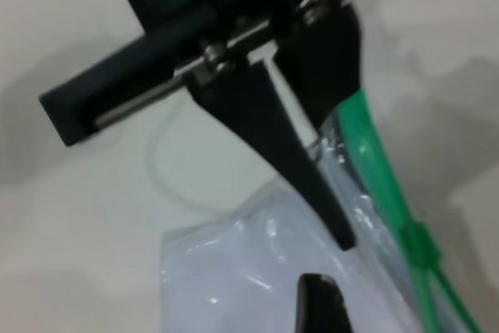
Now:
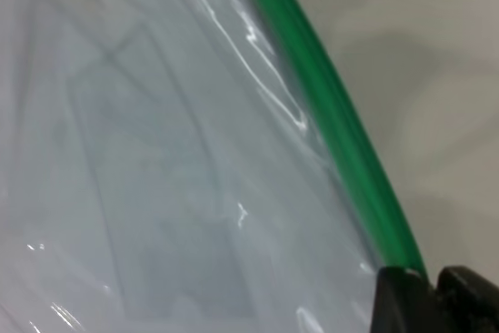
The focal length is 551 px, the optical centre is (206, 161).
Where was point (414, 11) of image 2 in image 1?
out of view
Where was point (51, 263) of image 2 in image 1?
hidden
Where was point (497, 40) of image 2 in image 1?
out of view
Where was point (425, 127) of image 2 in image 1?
out of view
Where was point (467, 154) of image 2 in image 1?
out of view
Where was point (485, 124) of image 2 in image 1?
out of view
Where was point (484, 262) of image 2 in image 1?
out of view
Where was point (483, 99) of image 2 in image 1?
out of view
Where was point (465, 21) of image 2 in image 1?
out of view
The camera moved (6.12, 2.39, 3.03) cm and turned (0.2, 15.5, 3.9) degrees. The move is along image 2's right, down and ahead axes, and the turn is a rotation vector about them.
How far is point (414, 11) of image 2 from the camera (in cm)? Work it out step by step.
In image 1: out of view, so can't triangulate
Estimated depth ≈ 24.2 cm
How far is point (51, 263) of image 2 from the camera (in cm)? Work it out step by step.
In image 1: hidden, so can't triangulate
Estimated depth ≈ 26.1 cm
